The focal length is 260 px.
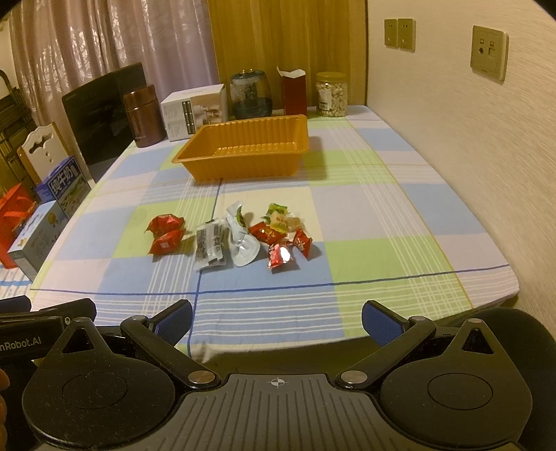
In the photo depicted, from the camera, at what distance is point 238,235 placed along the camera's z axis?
366 mm

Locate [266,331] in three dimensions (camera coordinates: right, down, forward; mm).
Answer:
(-11, 101, 277)

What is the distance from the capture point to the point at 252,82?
65.5 cm

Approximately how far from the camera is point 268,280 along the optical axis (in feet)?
1.079

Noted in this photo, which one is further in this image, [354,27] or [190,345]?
[354,27]

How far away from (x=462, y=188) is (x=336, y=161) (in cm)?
27.5

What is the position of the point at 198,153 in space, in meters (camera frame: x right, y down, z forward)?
(-0.182, -0.203, 0.566)

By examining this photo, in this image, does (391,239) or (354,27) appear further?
(354,27)

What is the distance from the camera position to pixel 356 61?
706 mm

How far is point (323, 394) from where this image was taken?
2.02 inches

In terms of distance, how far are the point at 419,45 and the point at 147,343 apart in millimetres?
695

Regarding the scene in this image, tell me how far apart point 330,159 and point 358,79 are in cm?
47.2

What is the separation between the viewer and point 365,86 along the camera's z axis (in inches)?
30.44

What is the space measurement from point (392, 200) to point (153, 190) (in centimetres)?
49.1

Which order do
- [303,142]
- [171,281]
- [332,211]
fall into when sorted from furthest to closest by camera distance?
[303,142]
[332,211]
[171,281]

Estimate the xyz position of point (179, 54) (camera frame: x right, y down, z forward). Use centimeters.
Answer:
(-61.9, -118.6, 127.0)

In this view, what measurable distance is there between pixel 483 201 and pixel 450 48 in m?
0.304

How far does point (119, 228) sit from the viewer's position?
1.436 feet

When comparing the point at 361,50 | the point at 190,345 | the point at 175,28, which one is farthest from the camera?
the point at 175,28

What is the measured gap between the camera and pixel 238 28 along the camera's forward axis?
61.6 cm

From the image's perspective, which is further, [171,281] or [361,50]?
[361,50]

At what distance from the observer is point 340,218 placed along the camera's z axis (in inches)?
15.87

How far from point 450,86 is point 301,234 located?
42.8 cm
